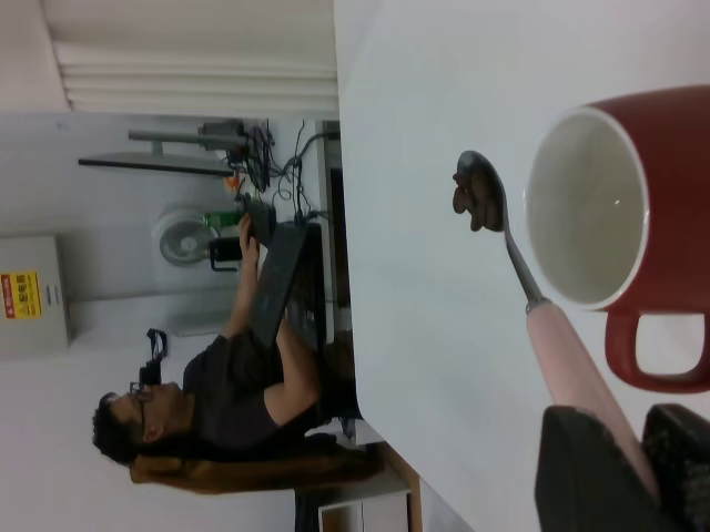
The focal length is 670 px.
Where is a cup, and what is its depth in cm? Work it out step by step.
Location: (617, 193)
Edges: (617, 98), (617, 375)
Span in the image = 375 - 98 = 277 px
Actual span ~ 10.7 cm
Depth = focal length * actual span / span in the image = 670 * 10.7 / 277 = 25.9 cm
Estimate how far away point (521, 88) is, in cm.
44.7
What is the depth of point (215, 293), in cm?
289.2
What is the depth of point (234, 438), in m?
1.700
